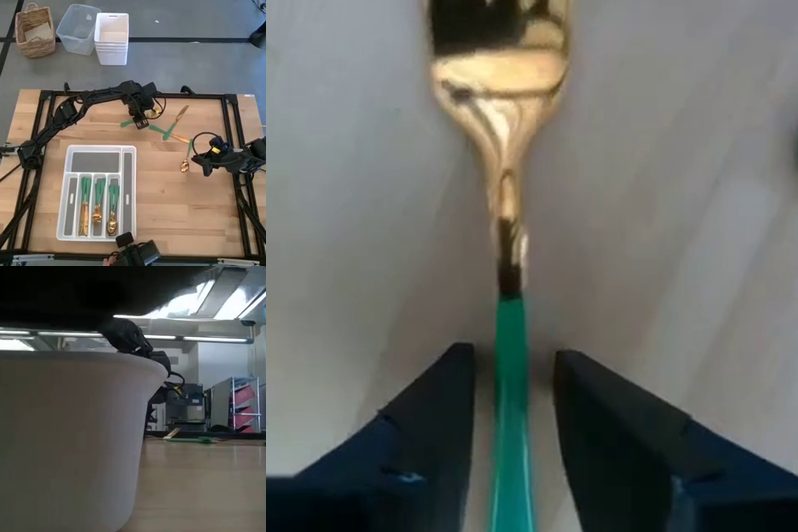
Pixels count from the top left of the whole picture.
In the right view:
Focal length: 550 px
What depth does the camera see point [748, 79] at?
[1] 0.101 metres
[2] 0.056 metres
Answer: 1
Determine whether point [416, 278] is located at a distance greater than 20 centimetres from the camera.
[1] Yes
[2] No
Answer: 2
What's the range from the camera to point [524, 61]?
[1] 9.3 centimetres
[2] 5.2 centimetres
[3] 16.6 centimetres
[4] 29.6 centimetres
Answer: 1
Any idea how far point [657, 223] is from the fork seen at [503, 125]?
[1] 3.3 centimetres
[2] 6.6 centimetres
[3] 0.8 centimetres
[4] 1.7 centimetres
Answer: 1
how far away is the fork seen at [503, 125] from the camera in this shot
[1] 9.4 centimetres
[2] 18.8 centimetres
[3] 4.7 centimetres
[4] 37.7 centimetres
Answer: 1
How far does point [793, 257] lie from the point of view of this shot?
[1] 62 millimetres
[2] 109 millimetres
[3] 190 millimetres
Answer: 2
